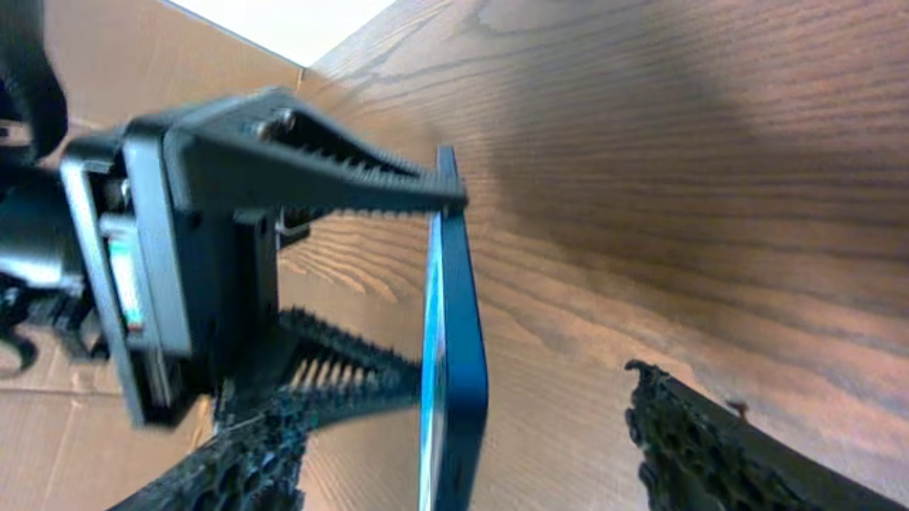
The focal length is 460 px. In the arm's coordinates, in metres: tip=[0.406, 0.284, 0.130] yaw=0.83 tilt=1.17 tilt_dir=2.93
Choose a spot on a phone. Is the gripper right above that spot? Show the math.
Phone: pixel (455, 341)
Spot straight below the gripper: (729, 457)
Error right in the picture ≈ 0.016 m, after correcting for the viewing angle (in raw pixels, the point is left of the landing spot)
Error up in the picture ≈ 0.011 m
Picture right, in the arm's axes = (cos(yaw), sin(yaw)) = (cos(0.83), sin(0.83)) = (0.675, 0.738)
Picture up, in the arm's axes = (-sin(yaw), cos(yaw)) = (-0.738, 0.675)
Move = error right × picture right + error up × picture up = 0.016 × (0.675, 0.738) + 0.011 × (-0.738, 0.675) = (0.003, 0.019) m
New position = tip + move = (0.406, 0.284) + (0.003, 0.019) = (0.409, 0.303) m
Distance to move = √(0.003² + 0.019²) = 0.019 m
Lined up (within 0.02 m)? 0.019 < 0.02, so yes
